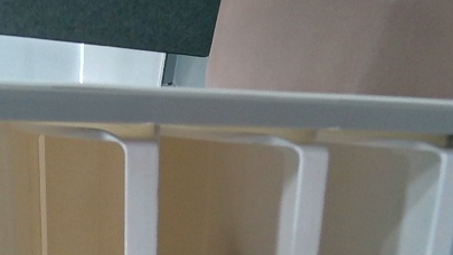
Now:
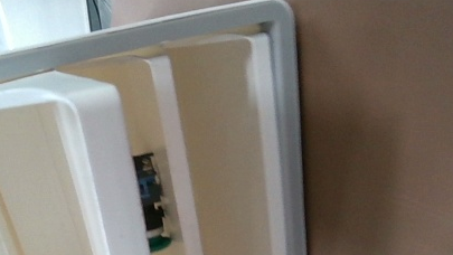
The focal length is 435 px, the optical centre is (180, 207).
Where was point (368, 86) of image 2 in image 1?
out of view
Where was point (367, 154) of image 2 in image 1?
out of view
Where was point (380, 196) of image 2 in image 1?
out of view
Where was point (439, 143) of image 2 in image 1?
out of view
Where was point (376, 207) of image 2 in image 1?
out of view
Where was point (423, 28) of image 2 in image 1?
out of view
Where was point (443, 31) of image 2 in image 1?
out of view
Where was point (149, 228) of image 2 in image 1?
out of view
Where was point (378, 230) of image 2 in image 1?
out of view
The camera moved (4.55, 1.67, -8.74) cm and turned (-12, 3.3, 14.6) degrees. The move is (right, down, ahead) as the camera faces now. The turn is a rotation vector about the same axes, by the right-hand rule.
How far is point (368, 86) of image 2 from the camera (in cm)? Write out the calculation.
In image 1: out of view, so can't triangulate
Depth by eye ≈ 22.7 cm
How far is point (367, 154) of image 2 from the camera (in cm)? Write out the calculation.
In image 1: out of view, so can't triangulate
Depth by eye ≈ 24.2 cm
